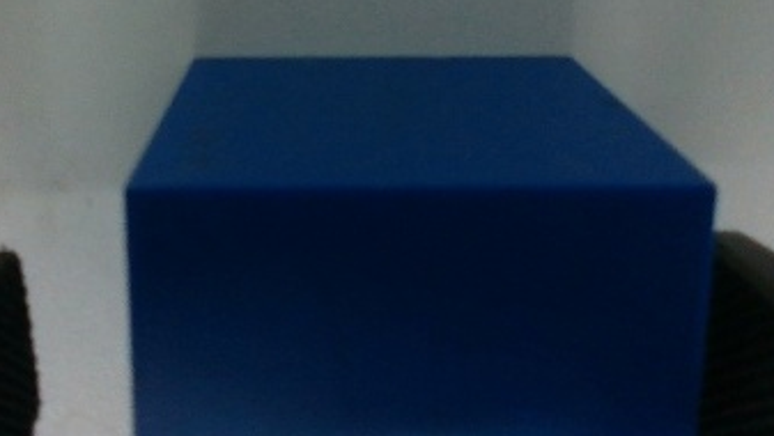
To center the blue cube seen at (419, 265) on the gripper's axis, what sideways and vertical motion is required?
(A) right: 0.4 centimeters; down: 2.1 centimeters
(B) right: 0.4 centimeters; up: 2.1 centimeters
(B) right: 0.4 centimeters; up: 2.1 centimeters
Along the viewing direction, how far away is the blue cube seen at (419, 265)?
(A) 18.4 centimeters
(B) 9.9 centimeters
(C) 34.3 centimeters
(B) 9.9 centimeters
